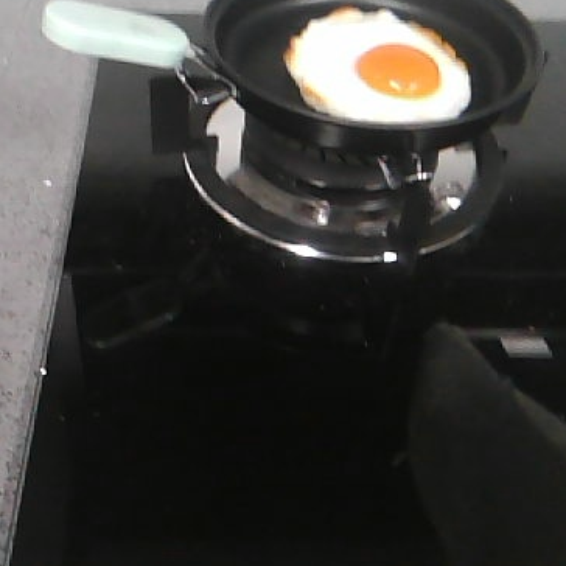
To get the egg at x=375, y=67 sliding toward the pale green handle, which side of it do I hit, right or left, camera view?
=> right
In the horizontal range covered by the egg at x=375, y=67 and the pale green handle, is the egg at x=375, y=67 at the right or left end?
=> right
